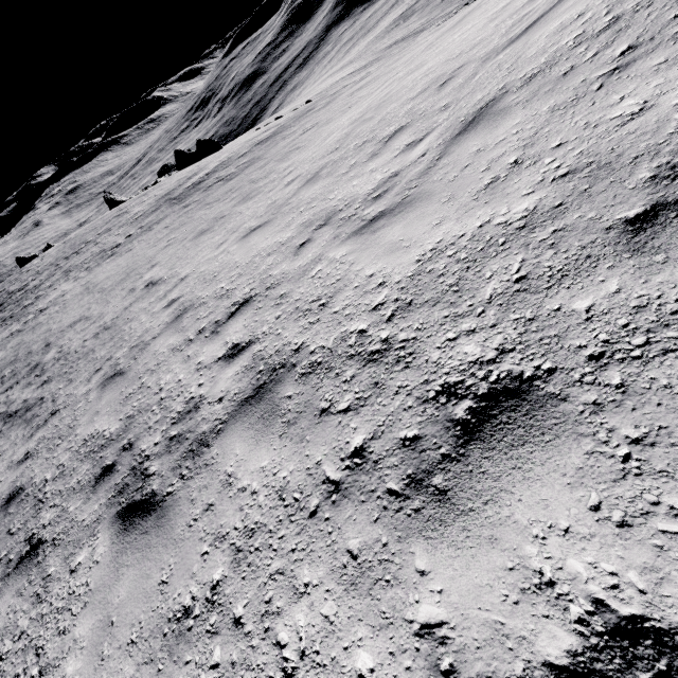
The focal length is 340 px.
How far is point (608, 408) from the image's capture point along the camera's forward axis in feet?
4.87

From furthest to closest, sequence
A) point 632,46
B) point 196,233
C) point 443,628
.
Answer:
point 196,233 > point 632,46 > point 443,628

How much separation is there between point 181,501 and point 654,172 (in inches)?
168

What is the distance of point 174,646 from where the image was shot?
2170mm

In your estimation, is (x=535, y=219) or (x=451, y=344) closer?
(x=451, y=344)

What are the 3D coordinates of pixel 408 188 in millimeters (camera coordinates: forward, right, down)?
(4266, 873, -1900)

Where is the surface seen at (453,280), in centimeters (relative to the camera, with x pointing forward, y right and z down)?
(256, 87, -44)

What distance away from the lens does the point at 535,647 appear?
3.96 ft

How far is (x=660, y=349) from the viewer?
1491 millimetres

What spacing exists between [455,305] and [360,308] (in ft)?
3.08

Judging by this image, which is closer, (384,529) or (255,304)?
(384,529)

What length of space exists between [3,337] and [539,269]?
28.7 metres

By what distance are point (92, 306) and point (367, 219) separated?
12.8 metres

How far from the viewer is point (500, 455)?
1647 millimetres

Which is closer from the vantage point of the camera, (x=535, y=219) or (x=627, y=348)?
(x=627, y=348)

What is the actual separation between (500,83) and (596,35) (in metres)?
1.06

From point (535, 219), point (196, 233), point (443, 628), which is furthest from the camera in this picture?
point (196, 233)

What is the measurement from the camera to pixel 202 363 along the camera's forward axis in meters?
4.65

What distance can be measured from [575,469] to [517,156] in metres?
2.84

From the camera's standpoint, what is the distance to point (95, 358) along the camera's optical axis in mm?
8398

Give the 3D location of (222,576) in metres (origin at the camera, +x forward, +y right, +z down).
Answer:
(2.27, -0.78, 1.59)

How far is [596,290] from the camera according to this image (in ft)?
5.98

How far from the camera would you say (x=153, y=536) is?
302cm
